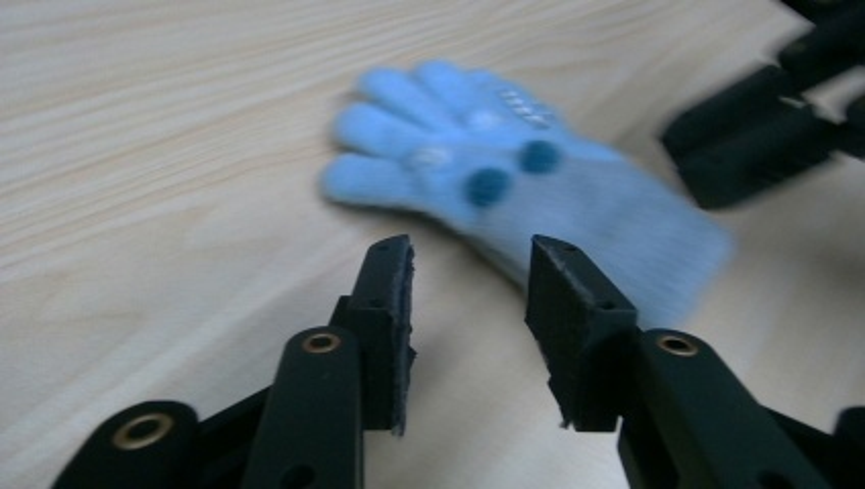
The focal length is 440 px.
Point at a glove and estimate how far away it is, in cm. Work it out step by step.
Pixel: (572, 192)
Opposite edges: (345, 107), (715, 272)
Size in the image = √((715 − 345)² + (272 − 107)²) = 405 px
Real size ≈ 13.6 cm
Depth = focal length × real size / size in the image = 440 × 13.6 / 405 = 14.8 cm
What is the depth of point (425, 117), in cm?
16.5
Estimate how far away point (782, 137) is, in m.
0.130
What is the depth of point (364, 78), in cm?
17.9
